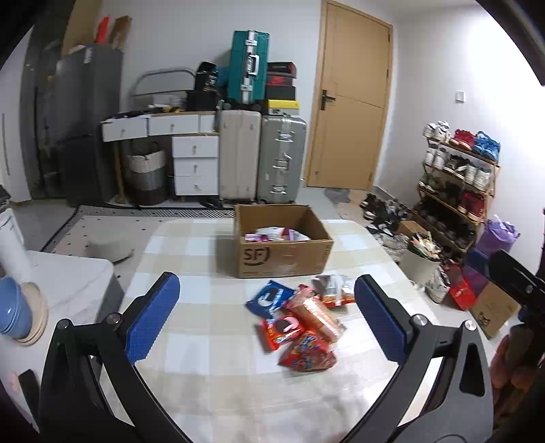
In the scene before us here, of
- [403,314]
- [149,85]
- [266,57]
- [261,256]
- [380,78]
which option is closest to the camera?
[403,314]

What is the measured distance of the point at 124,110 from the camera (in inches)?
70.10

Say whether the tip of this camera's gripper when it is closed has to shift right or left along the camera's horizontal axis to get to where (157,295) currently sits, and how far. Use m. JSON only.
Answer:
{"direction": "left", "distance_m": 0.050}

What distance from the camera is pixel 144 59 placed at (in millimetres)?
1560

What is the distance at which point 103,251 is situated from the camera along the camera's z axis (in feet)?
3.683

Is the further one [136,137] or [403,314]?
[136,137]

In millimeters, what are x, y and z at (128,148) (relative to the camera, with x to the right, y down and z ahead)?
(-1414, -663, 1688)

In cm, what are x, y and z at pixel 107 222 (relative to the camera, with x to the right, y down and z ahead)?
(-146.9, 7.2, 148.8)

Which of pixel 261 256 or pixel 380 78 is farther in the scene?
pixel 380 78

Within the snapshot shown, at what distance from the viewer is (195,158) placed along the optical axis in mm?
1752

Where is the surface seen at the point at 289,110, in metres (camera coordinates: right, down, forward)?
(0.189, -0.950, 1.747)

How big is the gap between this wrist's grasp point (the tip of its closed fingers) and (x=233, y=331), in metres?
0.313

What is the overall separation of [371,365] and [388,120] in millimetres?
3182

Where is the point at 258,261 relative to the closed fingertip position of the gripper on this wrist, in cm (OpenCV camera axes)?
(-2.4, 7.8, 36.0)

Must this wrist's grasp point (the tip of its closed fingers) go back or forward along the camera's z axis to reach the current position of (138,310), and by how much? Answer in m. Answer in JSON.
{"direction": "back", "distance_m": 0.063}

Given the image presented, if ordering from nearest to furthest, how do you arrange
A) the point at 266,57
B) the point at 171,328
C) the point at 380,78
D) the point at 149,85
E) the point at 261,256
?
the point at 171,328, the point at 261,256, the point at 266,57, the point at 149,85, the point at 380,78

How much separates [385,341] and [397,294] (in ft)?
1.707

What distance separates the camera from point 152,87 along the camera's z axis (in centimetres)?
175.7

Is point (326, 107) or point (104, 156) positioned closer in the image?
point (104, 156)

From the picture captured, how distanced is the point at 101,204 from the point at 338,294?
2.365 m

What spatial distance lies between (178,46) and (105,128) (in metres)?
1.198

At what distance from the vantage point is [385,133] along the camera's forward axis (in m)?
2.590

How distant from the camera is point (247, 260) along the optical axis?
0.486 m

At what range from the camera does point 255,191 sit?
195.5cm

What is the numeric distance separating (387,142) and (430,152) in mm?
1286

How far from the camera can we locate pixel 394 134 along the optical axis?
96.72 inches

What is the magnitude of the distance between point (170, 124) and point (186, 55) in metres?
0.972
